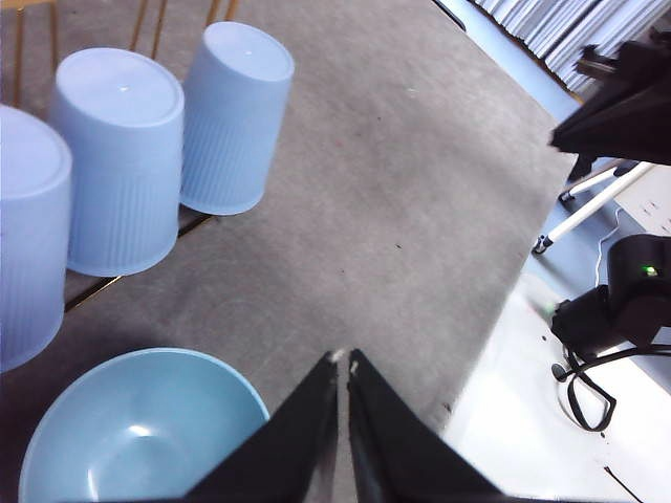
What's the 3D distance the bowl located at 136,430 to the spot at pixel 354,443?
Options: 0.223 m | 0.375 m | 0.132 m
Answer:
0.223 m
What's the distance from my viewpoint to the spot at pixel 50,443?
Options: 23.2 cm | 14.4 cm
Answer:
23.2 cm
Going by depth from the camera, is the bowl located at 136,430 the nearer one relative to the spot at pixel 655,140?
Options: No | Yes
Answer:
No
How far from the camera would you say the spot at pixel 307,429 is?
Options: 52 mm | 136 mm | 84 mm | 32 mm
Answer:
84 mm
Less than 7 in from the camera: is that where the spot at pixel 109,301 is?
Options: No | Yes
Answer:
No
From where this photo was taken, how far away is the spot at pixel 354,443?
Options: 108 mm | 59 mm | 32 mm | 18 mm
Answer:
108 mm
